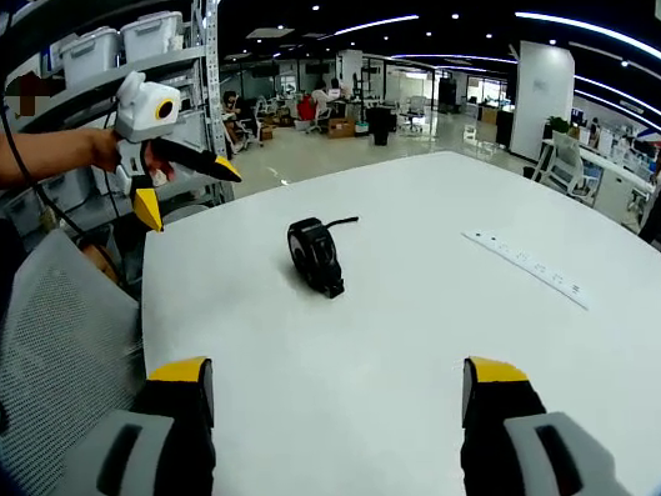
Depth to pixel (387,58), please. 4.813 metres, roughly.
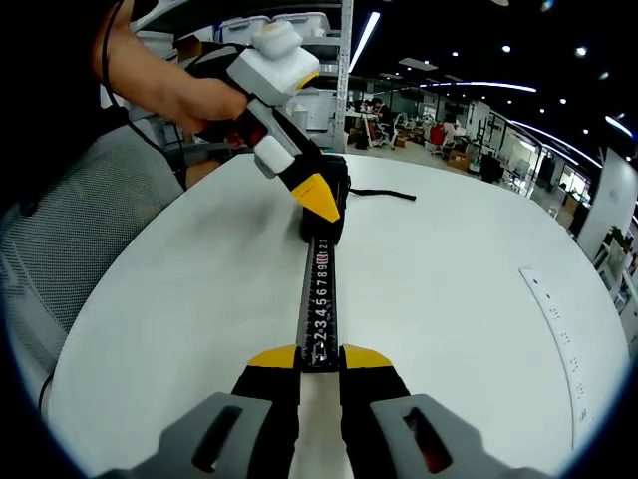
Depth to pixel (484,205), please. 0.368 metres, roughly.
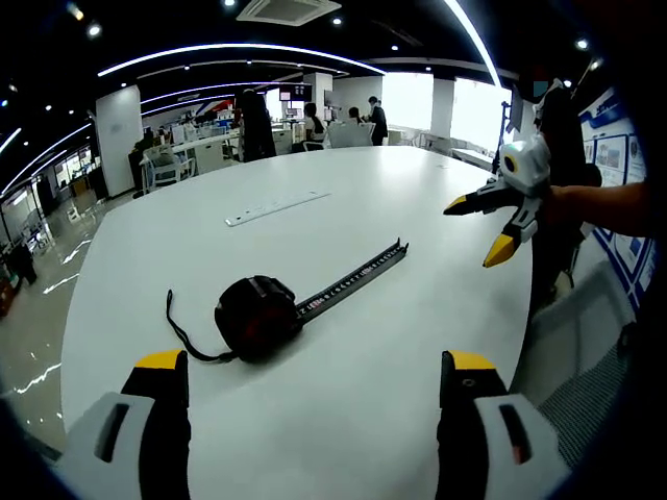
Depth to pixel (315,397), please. 0.184 metres, roughly.
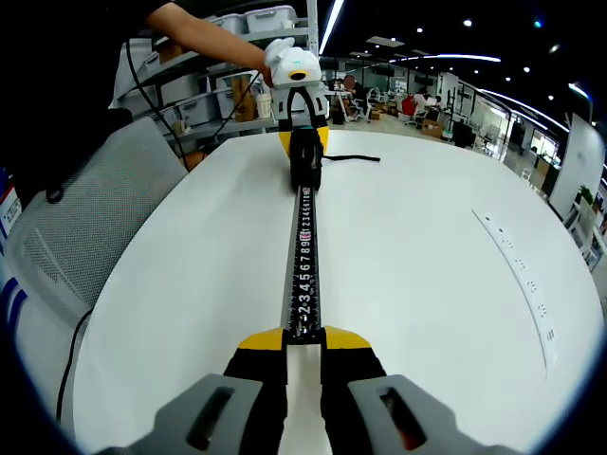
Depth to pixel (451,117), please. 3.178 metres, roughly.
